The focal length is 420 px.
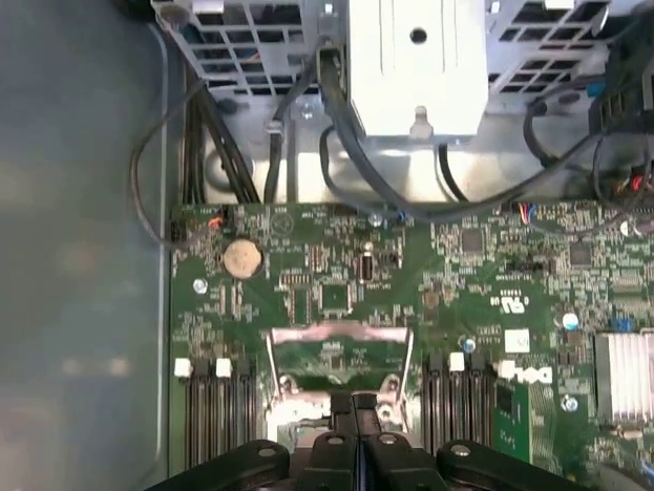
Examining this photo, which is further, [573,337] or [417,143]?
[573,337]

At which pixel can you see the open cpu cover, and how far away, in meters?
[335, 339], 0.220 meters

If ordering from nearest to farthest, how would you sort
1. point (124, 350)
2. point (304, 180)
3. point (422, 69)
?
point (422, 69), point (124, 350), point (304, 180)

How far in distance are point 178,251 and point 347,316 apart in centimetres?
9.7

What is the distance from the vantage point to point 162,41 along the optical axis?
21.7cm

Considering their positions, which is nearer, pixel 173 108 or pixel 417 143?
pixel 417 143

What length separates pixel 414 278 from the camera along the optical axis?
222mm

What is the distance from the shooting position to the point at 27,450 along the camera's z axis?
11.9cm

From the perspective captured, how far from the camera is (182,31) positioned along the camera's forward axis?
17.2cm

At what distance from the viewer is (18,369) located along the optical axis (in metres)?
0.112

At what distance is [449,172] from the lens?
22.9 centimetres

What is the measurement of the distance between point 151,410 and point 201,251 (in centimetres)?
8.4

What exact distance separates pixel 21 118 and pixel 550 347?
24.4 cm

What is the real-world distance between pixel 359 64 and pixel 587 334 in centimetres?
18.3

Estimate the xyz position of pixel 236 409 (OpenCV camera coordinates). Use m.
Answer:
(-0.047, 0.086, 0.216)

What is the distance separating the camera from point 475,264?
222 mm

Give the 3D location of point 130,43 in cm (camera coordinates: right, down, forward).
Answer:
(-8.8, -9.0, 18.5)

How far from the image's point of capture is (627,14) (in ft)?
0.535
